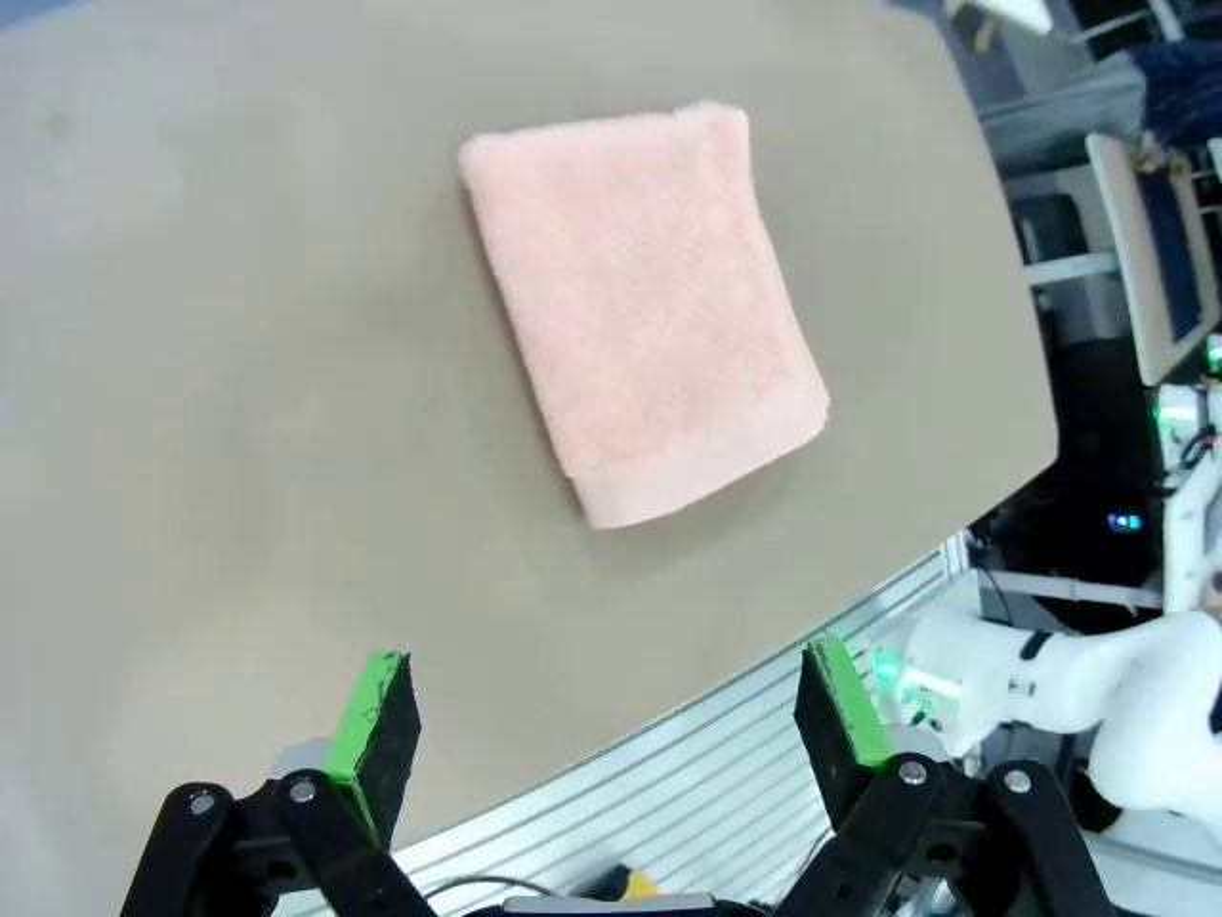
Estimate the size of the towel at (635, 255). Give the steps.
Physical size ≈ 24.3 cm
Endpoints: (597, 121), (705, 496)
Size in the image = √((705 − 597)² + (496 − 121)²) = 390 px
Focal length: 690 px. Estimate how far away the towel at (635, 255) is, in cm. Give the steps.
Depth = focal length × physical size / size in the image = 690 × 24.3 / 390 = 43.0 cm
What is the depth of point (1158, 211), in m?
1.38
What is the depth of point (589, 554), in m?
0.45
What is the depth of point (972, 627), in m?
0.76
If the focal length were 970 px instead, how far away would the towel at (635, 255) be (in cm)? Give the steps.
Depth = focal length × physical size / size in the image = 970 × 24.3 / 390 = 60.4 cm
